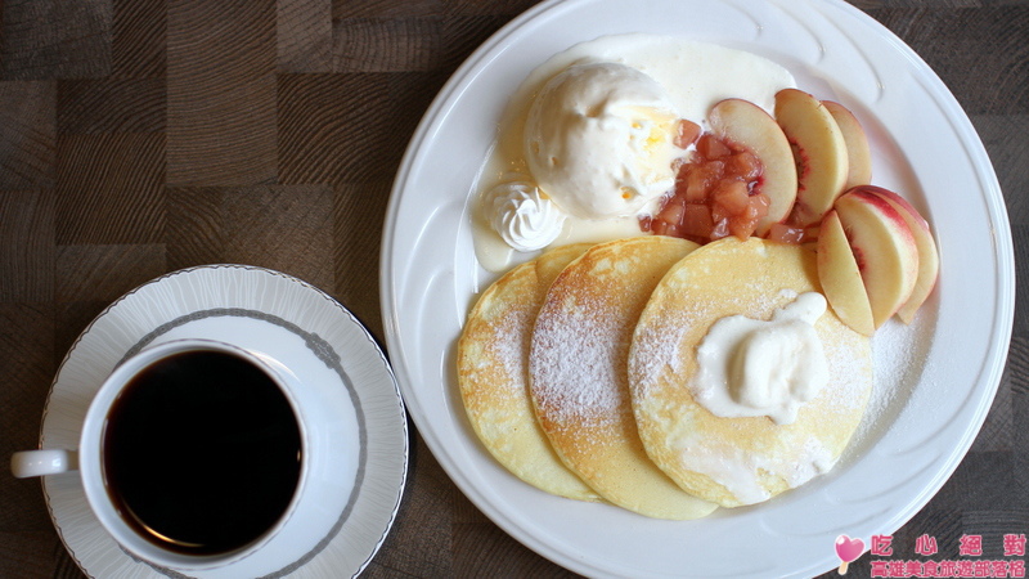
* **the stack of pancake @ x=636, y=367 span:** 17.4 cm
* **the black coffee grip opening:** 7.2 cm
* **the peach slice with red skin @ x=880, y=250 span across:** 2.6 cm
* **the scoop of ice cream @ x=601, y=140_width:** 6.5 cm
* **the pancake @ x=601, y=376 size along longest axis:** 10.8 cm
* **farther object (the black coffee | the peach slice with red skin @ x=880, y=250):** the peach slice with red skin
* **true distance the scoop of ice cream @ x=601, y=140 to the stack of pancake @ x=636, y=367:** 9.4 cm
